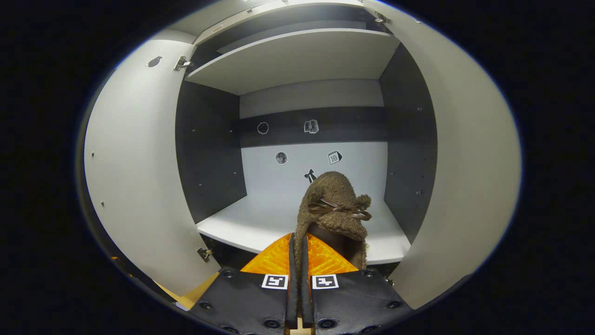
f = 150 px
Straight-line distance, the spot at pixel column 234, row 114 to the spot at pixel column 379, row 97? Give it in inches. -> ~19.7 inches
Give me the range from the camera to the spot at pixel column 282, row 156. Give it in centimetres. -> ~49.9 centimetres
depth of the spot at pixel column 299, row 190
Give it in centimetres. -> ~50.9 centimetres
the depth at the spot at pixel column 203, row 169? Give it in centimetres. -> ~36.1 centimetres
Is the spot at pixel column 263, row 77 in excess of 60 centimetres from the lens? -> nope
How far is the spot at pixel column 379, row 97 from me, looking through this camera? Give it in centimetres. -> ~35.5 centimetres
